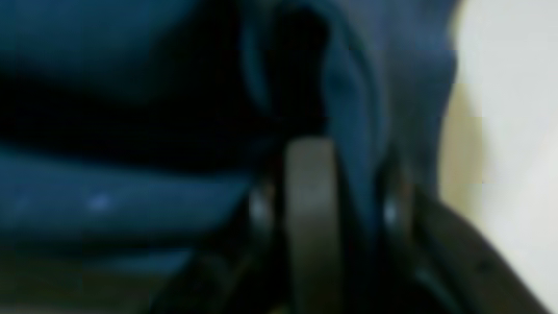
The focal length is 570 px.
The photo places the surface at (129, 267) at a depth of 145 millimeters.
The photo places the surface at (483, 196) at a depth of 156 millimeters.
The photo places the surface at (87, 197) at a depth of 139 millimeters.
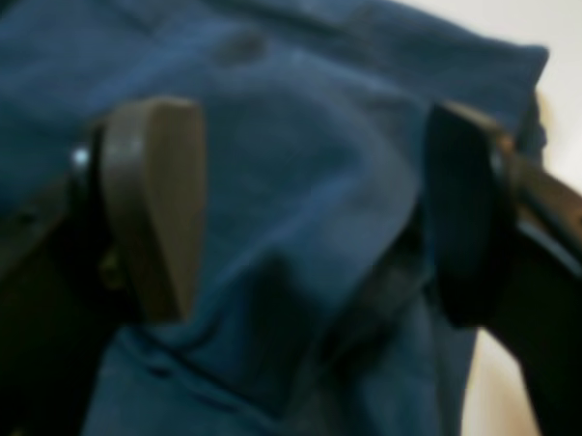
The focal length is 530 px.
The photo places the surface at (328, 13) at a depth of 178 millimeters.
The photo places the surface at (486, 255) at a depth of 84 millimeters.
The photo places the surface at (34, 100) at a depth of 153 millimeters.
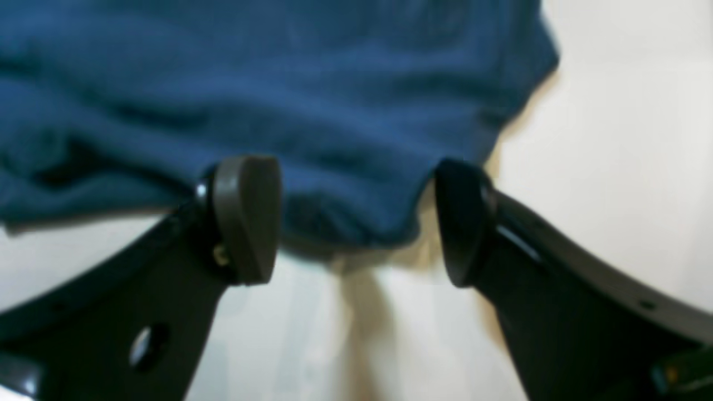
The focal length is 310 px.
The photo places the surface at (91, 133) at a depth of 144 millimeters.
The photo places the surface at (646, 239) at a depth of 143 millimeters.
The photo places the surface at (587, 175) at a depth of 147 millimeters.
